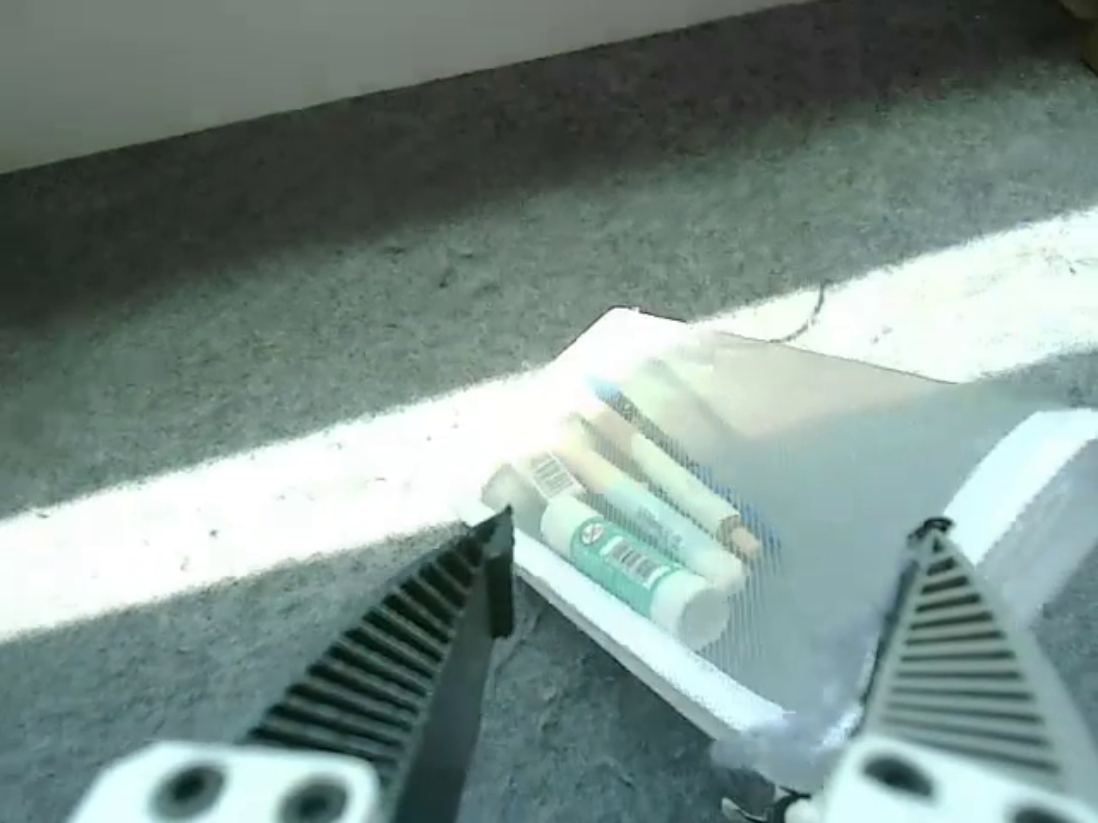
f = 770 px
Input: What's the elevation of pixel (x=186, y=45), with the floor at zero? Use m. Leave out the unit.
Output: 0.053
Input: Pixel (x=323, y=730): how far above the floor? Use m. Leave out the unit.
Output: 0.225
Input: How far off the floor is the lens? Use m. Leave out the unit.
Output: 0.318
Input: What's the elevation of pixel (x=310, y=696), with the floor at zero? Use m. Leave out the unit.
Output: 0.222
